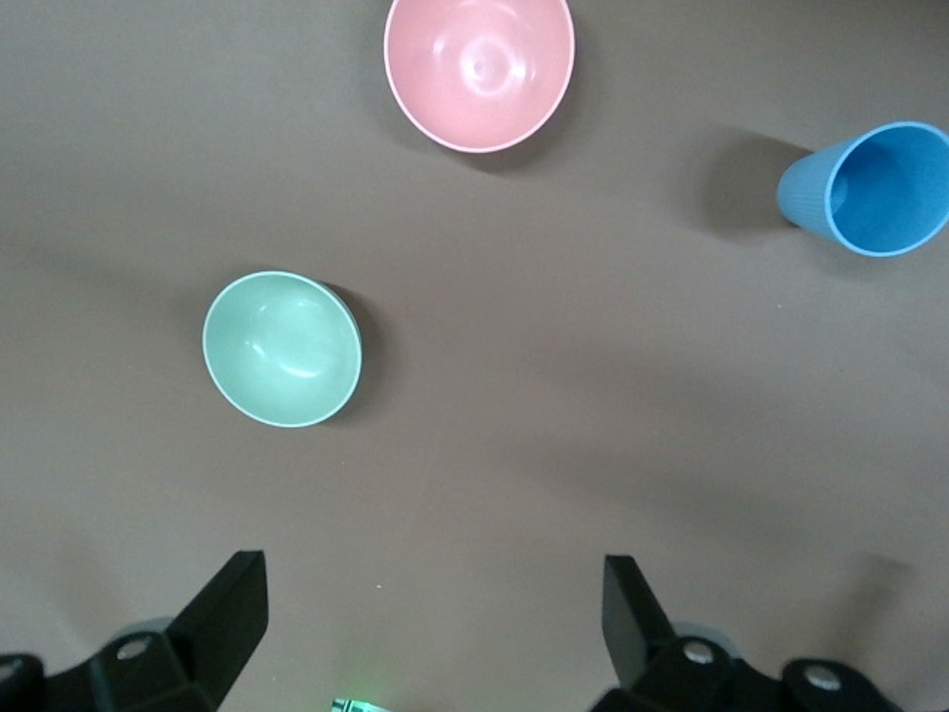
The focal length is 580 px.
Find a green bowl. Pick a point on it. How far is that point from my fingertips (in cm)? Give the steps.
Where the fingertips would meet: pixel (440, 567), depth ≈ 16.4 cm
Green bowl: pixel (282, 337), depth ≈ 52.4 cm
Ahead = object depth − fingertip depth = 52.4 − 16.4 = 36.0 cm
Right of the fingertips ≈ -16.8 cm
Down from the fingertips ≈ -7.9 cm
Total distance = √(ahead² + right² + down²) = √(36.0² + (-16.8)² + (-7.9)²) = 40.5 cm
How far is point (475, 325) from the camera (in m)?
0.516
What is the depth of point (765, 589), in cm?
57.1
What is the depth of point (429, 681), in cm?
63.4
